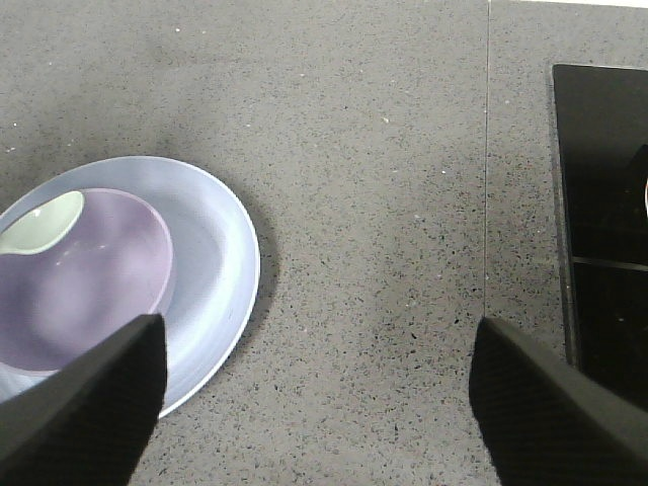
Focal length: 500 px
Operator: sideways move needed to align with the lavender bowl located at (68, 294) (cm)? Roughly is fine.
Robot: 19 cm left.
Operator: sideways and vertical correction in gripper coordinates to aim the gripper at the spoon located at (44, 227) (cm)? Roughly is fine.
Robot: 21 cm left, 6 cm down.
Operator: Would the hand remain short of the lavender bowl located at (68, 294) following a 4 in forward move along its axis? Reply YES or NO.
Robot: YES.
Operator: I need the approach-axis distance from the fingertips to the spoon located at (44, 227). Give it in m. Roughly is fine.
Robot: 0.26 m.
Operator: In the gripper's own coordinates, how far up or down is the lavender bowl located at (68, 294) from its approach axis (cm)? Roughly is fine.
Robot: 11 cm down.
